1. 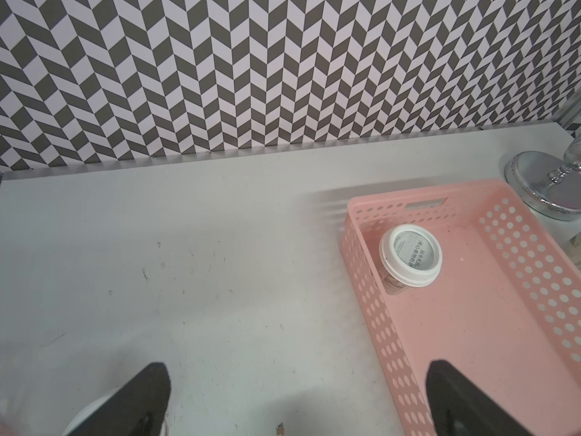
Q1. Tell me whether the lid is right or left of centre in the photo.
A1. right

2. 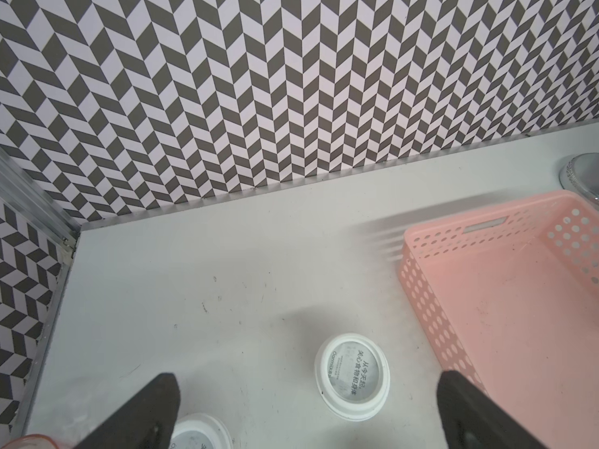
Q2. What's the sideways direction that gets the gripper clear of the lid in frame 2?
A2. right

